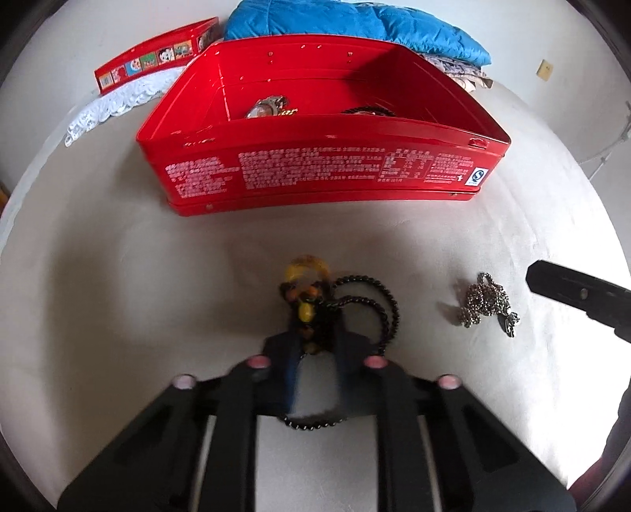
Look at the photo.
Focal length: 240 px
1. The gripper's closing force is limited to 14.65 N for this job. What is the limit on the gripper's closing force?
The closing force is limited to 14.65 N.
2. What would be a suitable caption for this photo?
A robot gripper holds beaded jewellery over a round table with an open container on it.
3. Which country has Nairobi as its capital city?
Kenya
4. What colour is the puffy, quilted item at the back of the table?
The puffy, quilted item is bright blue.
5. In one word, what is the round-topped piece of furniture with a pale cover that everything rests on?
Table
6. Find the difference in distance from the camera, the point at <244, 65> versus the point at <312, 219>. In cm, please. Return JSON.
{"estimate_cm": 7.1}
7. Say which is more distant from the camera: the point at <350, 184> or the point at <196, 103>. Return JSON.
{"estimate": "point at <196, 103>"}
